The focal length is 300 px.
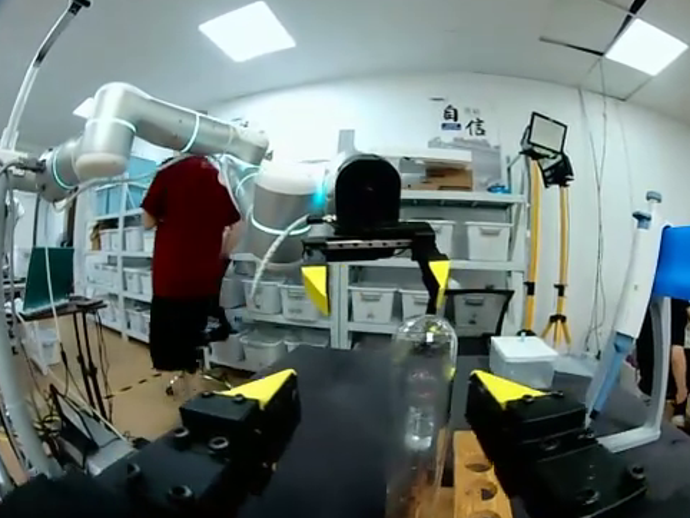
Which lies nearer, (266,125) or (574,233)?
(574,233)

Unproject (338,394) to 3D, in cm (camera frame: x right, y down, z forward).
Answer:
(-1.5, 22.0, 46.1)

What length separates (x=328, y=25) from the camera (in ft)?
5.698

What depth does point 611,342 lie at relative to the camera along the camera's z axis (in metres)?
0.195

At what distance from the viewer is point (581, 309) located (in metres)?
1.848

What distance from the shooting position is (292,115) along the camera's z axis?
259.6 cm

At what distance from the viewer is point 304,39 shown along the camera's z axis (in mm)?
1919

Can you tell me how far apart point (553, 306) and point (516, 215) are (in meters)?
0.792

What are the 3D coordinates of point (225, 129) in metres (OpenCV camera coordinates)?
(-0.307, -0.321, 0.667)

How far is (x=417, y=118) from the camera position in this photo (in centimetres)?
226.7

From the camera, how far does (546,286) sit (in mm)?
1935

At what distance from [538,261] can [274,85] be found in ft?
9.505

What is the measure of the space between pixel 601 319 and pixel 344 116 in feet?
9.295

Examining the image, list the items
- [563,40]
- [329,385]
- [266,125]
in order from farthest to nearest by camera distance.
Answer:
[266,125], [563,40], [329,385]

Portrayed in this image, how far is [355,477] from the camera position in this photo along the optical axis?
0.832ft

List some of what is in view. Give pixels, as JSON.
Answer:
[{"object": "tube", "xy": [420, 407]}]

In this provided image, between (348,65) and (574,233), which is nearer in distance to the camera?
(574,233)

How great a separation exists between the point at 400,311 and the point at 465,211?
2.944 feet
